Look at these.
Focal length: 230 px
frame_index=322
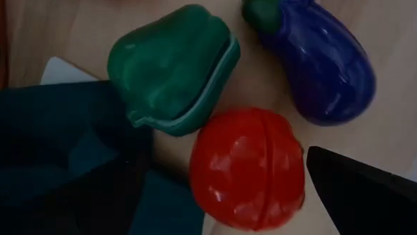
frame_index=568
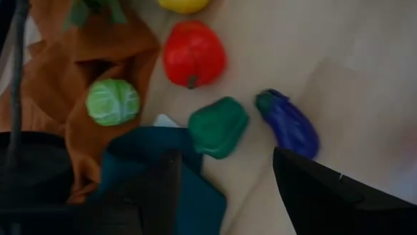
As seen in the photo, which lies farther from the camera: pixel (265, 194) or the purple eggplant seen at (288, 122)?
Pixel (265, 194).
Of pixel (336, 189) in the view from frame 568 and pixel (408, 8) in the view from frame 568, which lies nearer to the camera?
Pixel (336, 189) in the view from frame 568.
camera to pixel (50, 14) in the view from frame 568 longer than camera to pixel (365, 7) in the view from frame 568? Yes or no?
Yes.
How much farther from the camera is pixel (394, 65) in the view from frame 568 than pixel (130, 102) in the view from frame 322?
10.1 centimetres.
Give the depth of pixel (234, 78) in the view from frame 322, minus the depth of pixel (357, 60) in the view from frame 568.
-7.7 centimetres.
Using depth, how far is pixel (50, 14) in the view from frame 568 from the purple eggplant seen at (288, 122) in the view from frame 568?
30.3 centimetres.
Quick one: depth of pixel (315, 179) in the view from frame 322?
10.1 centimetres.
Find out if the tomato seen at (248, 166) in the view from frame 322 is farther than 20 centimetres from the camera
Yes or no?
No.
